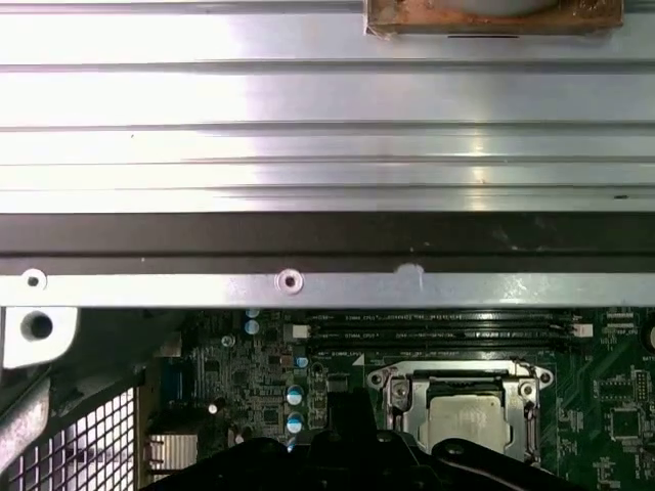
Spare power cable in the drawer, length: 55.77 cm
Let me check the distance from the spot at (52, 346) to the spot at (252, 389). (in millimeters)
About 156 millimeters.

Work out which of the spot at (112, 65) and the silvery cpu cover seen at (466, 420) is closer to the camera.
The silvery cpu cover seen at (466, 420).

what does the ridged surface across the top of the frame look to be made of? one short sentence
It looks like it's made of bare metal, probably aluminum.

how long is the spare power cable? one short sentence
The spare power cable is 55.77 cm long.

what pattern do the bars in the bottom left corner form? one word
Grid

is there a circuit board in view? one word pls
Yes

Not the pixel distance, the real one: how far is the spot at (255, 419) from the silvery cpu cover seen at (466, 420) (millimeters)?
About 114 millimeters.

